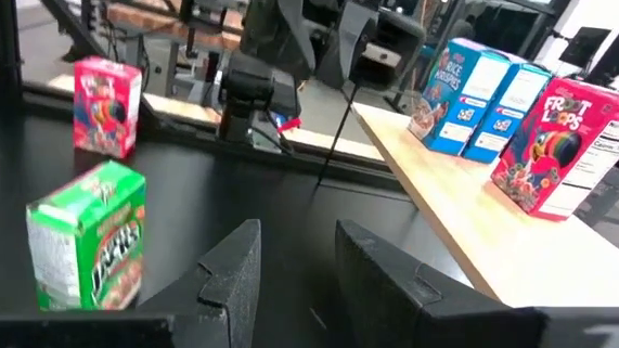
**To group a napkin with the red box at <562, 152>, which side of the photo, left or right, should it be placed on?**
Right

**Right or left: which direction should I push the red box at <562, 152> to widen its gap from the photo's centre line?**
Right

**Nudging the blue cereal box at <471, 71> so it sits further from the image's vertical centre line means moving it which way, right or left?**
Right

